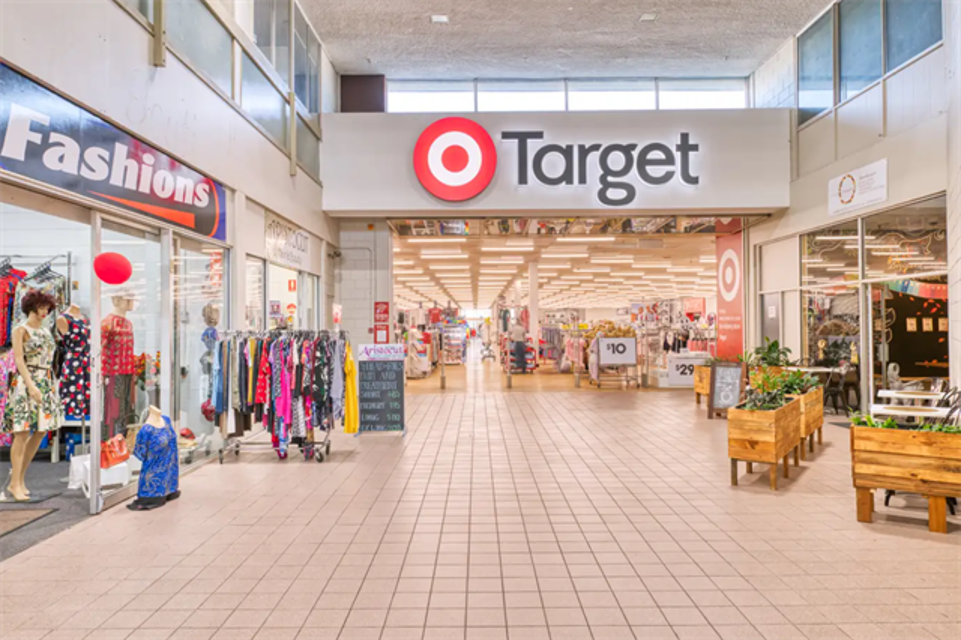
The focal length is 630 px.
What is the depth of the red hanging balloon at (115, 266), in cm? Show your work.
Edges: (93, 268), (132, 268)
Real size ≈ 28.2 cm
Size in the image = 132 − 93 = 39 px
Depth = focal length × real size / size in the image = 630 × 28.2 / 39 = 455.5 cm
